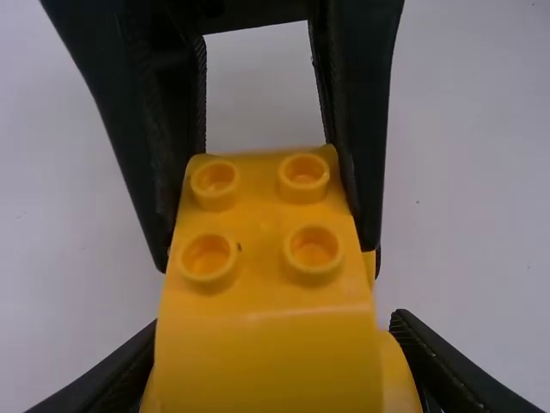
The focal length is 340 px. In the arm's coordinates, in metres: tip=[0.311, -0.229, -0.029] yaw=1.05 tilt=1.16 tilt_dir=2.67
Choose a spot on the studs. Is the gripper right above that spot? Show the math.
Studs: at (311, 248)
Going straight down, the gripper lands at: (284, 331)
Error right in the picture ≈ 0.010 m
Error up in the picture ≈ -0.003 m
Picture right, in the arm's axes = (cos(yaw), sin(yaw)) = (cos(1.05), sin(1.05)) = (0.498, 0.867)
Picture up, in the arm's axes = (-sin(yaw), cos(yaw)) = (-0.867, 0.498)
Move = error right · picture right + error up · picture up = 0.010 · (0.498, 0.867) + (-0.003) · (-0.867, 0.498) = (0.008, 0.007) m
Target = tip + move = (0.311, -0.229) + (0.008, 0.007) = (0.319, -0.222) m
Length of the move = √(0.008² + 0.007²) = 0.011 m
Lined up (within 0.02 m)? 0.011 < 0.02, so yes
